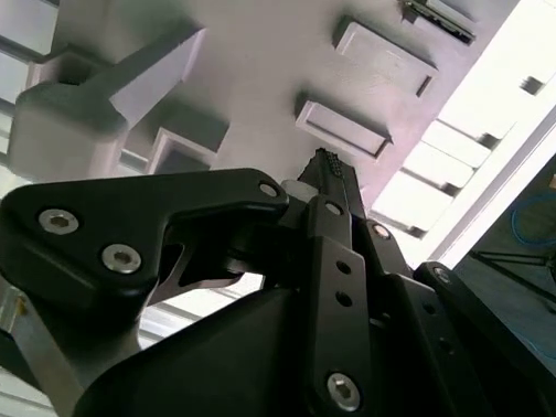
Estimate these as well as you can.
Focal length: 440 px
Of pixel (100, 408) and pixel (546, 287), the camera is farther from pixel (546, 287).
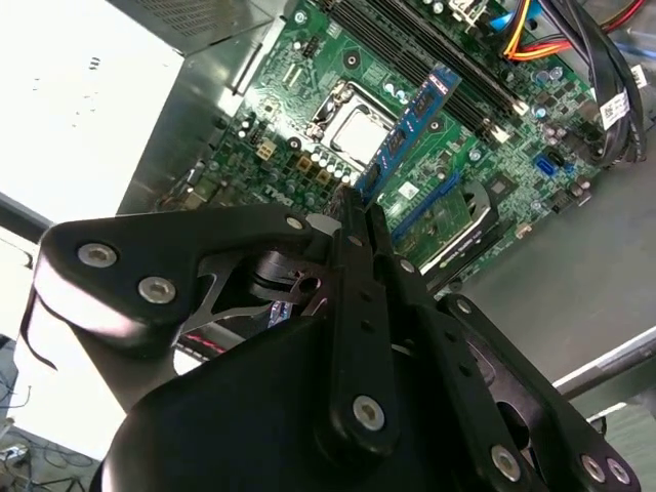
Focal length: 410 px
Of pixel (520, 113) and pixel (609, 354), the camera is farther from pixel (520, 113).
